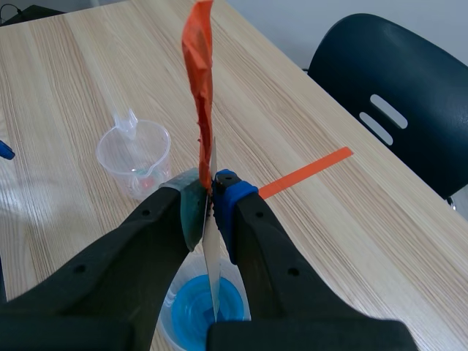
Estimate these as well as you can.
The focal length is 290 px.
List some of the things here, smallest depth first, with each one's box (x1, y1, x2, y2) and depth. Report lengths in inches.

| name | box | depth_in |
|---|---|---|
| clear plastic cup | [158, 254, 250, 351] | 12.9 |
| blue liquid | [171, 275, 244, 351] | 13.0 |
| clear plastic cup | [96, 110, 171, 200] | 17.3 |
| orange paper strip | [259, 147, 353, 200] | 18.0 |
| dark blue chair | [308, 14, 468, 199] | 26.5 |

